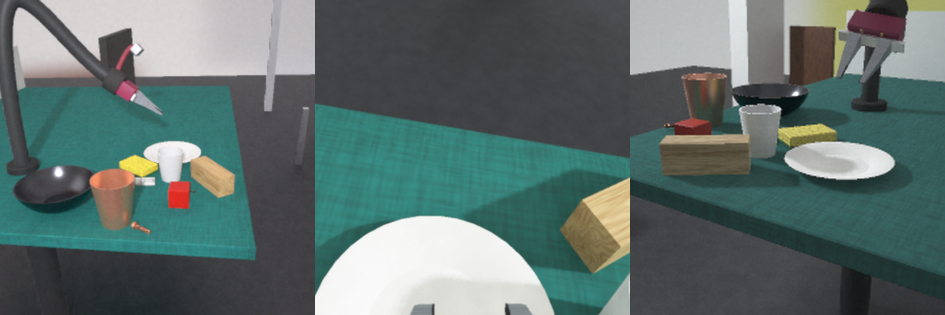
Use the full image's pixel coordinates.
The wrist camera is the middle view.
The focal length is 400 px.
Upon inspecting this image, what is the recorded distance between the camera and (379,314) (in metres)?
0.28

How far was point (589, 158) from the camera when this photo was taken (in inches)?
16.55

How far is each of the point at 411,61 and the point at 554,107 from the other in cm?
55.4

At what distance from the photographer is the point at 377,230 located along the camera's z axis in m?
0.30

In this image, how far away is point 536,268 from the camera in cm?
33.0

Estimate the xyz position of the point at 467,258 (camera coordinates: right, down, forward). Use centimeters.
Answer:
(-0.4, 7.8, 31.3)

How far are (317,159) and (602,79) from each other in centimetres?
145.9

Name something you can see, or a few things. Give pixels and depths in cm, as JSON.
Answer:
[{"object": "plate", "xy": [424, 274], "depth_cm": 30.2}]

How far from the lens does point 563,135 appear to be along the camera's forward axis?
1.36 m

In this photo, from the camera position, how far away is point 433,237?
31.4 cm

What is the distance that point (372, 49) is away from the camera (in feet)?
4.74

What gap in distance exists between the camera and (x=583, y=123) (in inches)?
55.70

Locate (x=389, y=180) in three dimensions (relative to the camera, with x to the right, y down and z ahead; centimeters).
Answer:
(-7.5, 2.1, 35.2)
